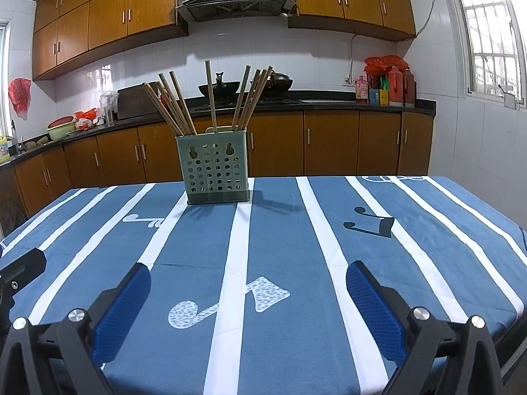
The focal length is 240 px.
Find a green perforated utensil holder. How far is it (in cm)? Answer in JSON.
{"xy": [214, 160], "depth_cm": 44.0}
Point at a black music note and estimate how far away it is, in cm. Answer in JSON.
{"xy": [386, 223], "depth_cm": 36.2}
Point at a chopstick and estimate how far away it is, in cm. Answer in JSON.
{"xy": [235, 117], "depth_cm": 39.4}
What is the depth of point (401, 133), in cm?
149.9
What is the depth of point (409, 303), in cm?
20.6
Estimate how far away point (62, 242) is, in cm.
35.2
